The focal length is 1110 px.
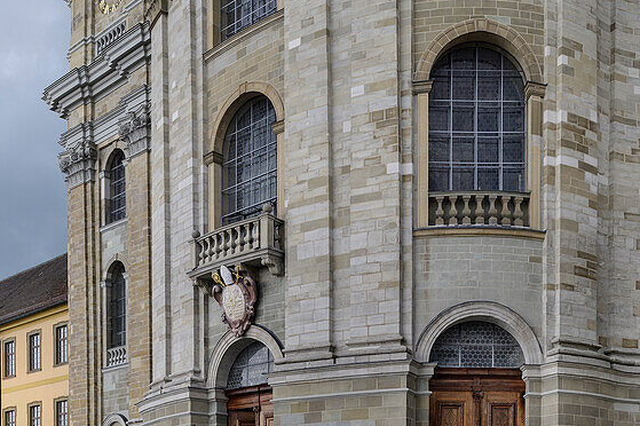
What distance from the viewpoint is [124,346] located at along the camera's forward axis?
35652 millimetres

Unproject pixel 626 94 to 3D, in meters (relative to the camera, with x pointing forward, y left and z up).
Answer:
(23.50, -6.48, 2.50)

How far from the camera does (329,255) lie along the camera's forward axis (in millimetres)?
22860

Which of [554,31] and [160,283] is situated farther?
[160,283]

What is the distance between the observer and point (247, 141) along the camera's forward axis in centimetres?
2647

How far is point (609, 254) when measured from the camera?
74.9 ft

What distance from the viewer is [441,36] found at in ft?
74.9

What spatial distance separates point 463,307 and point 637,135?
5391mm

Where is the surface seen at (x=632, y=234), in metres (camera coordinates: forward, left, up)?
(22.97, -6.48, -0.44)

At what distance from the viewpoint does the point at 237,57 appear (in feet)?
86.3

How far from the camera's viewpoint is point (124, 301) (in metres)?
36.3

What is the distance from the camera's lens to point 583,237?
73.3ft

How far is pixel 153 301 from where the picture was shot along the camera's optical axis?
2889cm

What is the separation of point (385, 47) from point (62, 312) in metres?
24.4

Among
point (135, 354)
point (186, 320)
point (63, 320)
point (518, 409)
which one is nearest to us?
point (518, 409)

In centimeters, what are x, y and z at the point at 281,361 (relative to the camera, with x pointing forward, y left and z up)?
(2321, 81, -310)

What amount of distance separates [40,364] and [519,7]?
94.6ft

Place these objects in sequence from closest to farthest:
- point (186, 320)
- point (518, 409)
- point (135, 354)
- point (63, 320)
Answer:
point (518, 409)
point (186, 320)
point (135, 354)
point (63, 320)

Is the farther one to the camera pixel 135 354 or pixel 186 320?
pixel 135 354

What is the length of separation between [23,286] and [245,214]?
30.1 metres

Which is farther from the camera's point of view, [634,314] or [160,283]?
[160,283]

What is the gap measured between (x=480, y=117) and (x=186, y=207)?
7938mm

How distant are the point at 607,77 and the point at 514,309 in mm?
5512
